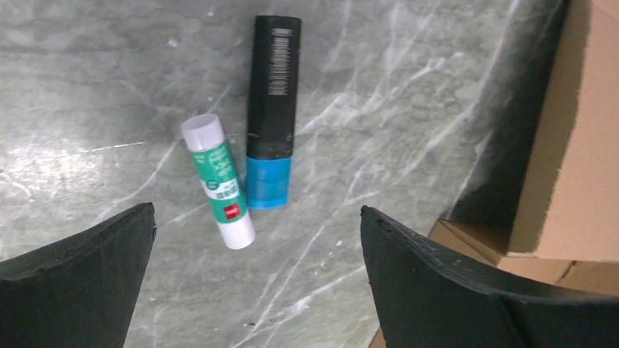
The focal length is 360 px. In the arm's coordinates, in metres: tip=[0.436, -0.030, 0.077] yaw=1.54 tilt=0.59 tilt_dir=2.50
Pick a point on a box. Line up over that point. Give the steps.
Box: pixel (567, 217)
Spot straight below the gripper: (228, 171)
Offset right in the image ≈ 0.252 m
Offset up in the image ≈ -0.061 m
Image right, in the arm's axes = (cos(yaw), sin(yaw)) = (cos(1.54), sin(1.54)) = (0.031, 1.000)
Image up, in the arm's axes = (-sin(yaw), cos(yaw)) = (-1.000, 0.031)
Move = offset right * image right + offset up * image up = 0.252 * (0.031, 1.000) + (-0.061) * (-1.000, 0.031) = (0.069, 0.250) m
Goal = tip + move = (0.436, -0.030) + (0.069, 0.250) = (0.505, 0.220) m
Length of the move = sqrt(0.069^2 + 0.250^2) = 0.259 m
Lined up to begin with (within 0.02 m)? 0.259 >= 0.02, so no
